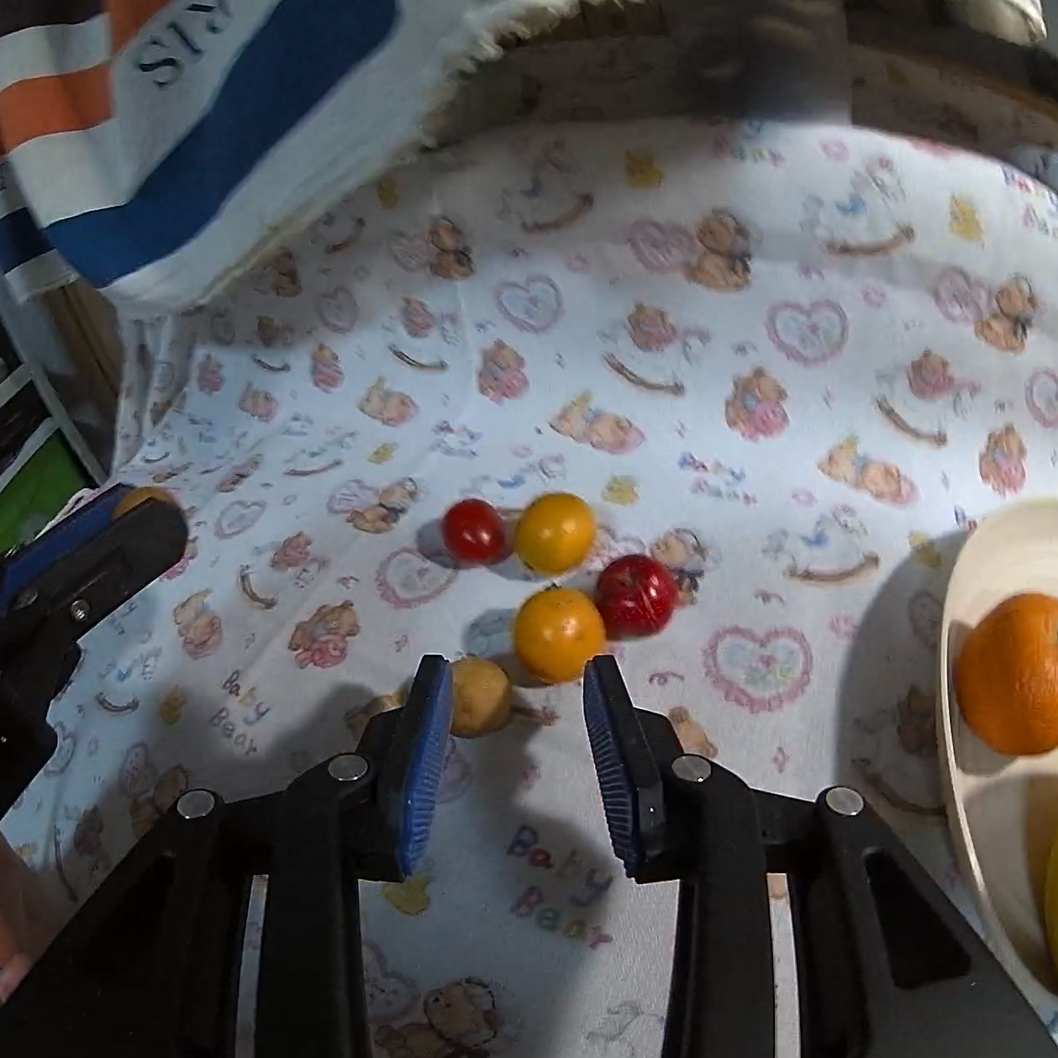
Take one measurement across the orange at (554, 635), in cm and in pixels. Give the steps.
Real size ≈ 2.8 cm
Edges: (526, 668), (589, 597)
Size in the image = √((589 − 526)² + (668 − 597)²) = 95 px
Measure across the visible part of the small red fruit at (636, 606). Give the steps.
Real size ≈ 2.6 cm
Edges: (634, 554), (638, 636)
Size in the image = √((638 − 634)² + (636 − 554)²) = 82 px
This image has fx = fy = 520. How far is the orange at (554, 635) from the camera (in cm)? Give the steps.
Distance = focal length × real size ÷ size in the image = 520 × 2.8 ÷ 95 = 15.3 cm
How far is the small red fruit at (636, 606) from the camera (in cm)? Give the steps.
Distance = focal length × real size ÷ size in the image = 520 × 2.6 ÷ 82 = 16.5 cm
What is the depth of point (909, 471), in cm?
18.0
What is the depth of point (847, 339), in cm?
17.2
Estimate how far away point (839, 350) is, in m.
0.178
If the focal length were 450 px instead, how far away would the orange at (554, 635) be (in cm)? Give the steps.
Distance = focal length × real size ÷ size in the image = 450 × 2.8 ÷ 95 = 13.3 cm
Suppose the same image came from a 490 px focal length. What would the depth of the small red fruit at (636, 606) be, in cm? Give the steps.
Distance = focal length × real size ÷ size in the image = 490 × 2.6 ÷ 82 = 15.5 cm
